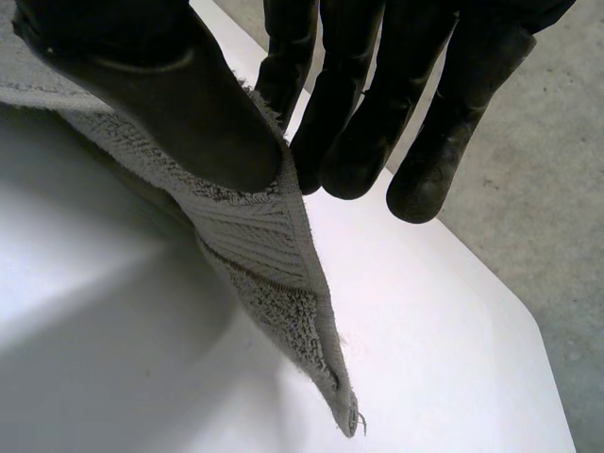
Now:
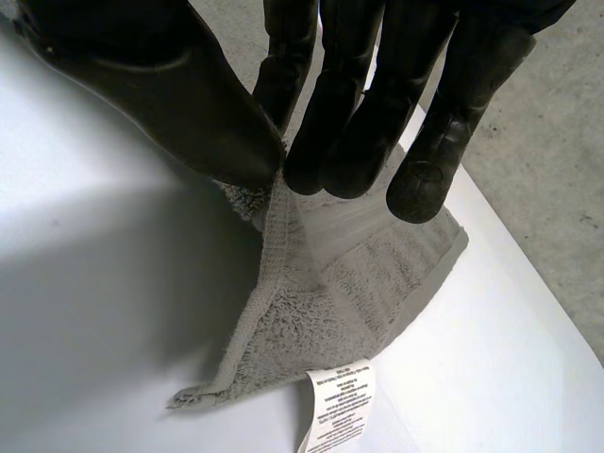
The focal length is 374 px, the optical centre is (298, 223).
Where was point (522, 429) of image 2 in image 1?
[458, 389]
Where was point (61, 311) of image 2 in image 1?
out of view
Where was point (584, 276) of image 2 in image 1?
[498, 235]
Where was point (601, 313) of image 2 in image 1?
[519, 264]
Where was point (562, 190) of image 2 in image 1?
[463, 161]
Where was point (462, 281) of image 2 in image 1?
[384, 265]
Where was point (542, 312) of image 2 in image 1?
[467, 276]
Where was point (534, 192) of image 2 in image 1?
hidden
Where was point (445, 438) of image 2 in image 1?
[383, 419]
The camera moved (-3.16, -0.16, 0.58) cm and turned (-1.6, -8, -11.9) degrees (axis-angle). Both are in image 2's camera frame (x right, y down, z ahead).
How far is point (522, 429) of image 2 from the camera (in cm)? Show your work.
Same point in image 1: (458, 389)
Lens distortion: small
With the camera's turn undone = (458, 389) rotated by (1.6, 8, 11.9) degrees = (481, 424)
Shift in x = 481 - 522 = -41 px
Pixels from centre = 481 - 298 = 183 px
Depth = (focal length * move right - pixels from centre * move ahead) / shift = (374 * (-3.16) - 183 * 0.58) / (-41) = (-1181.84 - 106.14) / (-41) = -1287.98 / (-41) = 31.4 cm
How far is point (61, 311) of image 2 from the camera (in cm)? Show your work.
Same point in image 1: out of view, so can't triangulate
Depth: about 14.2 cm
